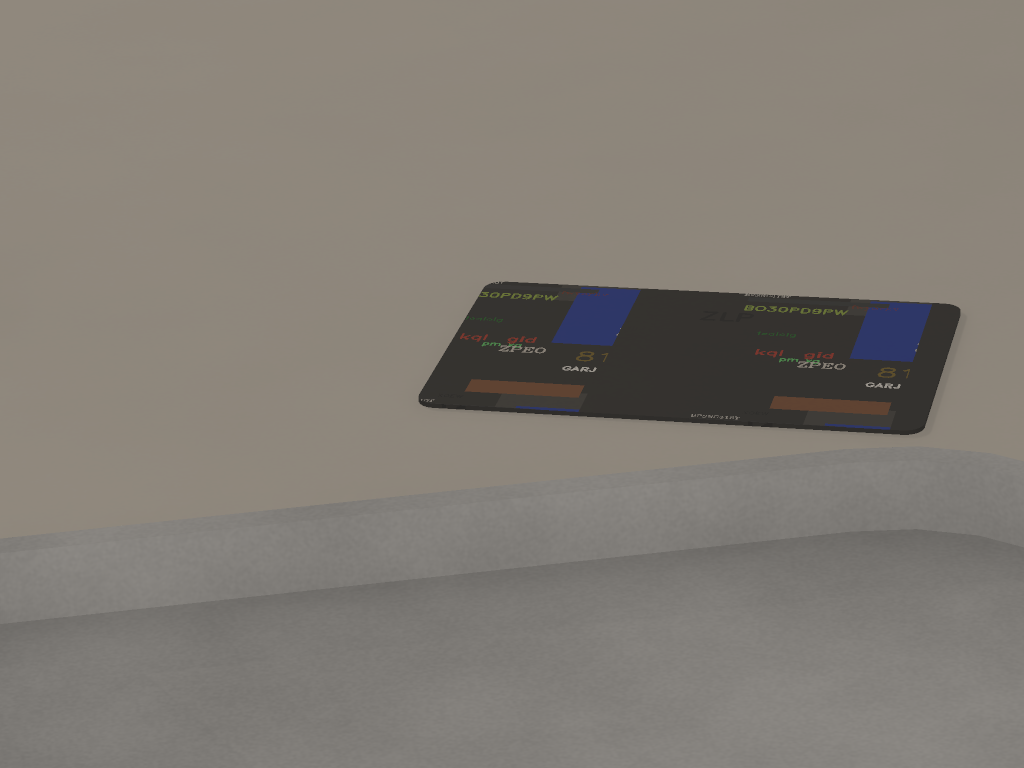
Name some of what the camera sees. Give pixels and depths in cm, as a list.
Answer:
- card [697,357]: 67.8 cm

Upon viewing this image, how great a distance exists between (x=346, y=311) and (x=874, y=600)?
0.151 m

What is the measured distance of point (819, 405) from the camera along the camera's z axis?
2.156 feet

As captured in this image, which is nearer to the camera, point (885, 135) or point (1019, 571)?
point (1019, 571)

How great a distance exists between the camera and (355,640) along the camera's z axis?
582 millimetres

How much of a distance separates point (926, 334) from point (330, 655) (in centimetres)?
15.1

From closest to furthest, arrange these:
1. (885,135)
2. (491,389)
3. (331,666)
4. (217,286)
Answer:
(331,666), (491,389), (217,286), (885,135)

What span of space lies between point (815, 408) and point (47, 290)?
15.1 cm

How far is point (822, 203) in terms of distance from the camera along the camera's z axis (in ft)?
2.439

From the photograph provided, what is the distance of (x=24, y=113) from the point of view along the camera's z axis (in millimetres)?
808

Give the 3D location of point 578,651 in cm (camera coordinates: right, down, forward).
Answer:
(1.0, 3.9, 57.6)

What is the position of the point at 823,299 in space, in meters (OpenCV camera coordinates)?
(0.055, -0.015, 0.699)

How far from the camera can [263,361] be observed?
0.686 m

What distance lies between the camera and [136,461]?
0.650 meters

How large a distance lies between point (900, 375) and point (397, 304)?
0.315ft

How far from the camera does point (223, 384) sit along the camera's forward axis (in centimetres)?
67.8

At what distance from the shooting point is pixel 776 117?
2.582ft

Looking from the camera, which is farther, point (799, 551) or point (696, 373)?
point (696, 373)
